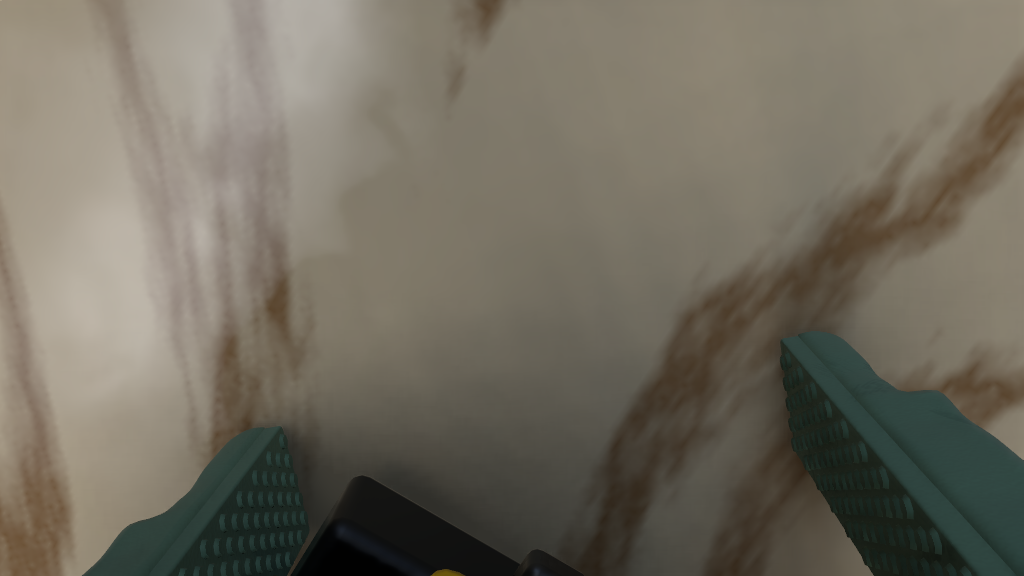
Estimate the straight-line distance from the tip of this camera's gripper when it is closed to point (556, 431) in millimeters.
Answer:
4

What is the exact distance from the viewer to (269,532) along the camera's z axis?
168 mm

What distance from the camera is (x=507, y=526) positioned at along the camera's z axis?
189mm

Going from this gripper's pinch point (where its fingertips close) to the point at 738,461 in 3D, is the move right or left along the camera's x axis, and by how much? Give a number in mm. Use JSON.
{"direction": "right", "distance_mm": 40}

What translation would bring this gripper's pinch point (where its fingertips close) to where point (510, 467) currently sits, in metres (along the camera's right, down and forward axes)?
(-0.005, 0.006, 0.002)

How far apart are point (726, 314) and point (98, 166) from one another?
12.2cm

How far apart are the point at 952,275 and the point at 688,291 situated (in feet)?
0.161

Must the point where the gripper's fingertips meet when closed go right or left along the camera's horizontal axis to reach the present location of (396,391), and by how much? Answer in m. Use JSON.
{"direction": "left", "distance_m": 0.028}

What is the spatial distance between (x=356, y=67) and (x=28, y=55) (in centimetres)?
6.1

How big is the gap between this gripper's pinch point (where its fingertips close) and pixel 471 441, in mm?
13

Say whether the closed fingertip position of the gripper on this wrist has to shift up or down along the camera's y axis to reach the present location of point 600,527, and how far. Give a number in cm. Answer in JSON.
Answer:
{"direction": "down", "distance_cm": 1.9}

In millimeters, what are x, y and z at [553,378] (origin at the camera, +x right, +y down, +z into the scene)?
(8, 18, 181)

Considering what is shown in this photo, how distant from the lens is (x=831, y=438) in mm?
146

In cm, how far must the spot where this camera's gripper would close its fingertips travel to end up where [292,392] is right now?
4.9

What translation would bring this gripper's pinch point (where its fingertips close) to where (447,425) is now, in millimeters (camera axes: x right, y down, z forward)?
(-18, -2, 1)

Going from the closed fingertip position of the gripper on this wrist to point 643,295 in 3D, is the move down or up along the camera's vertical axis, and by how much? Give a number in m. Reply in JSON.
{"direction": "up", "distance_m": 0.028}

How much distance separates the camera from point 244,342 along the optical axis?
182 millimetres

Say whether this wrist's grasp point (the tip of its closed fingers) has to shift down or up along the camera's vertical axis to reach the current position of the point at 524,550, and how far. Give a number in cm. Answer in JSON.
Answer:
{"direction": "down", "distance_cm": 2.4}

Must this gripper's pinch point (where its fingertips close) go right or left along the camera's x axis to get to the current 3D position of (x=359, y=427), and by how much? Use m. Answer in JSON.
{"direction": "left", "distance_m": 0.035}

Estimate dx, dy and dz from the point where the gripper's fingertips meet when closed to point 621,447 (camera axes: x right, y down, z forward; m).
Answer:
(0.017, 0.002, 0.000)
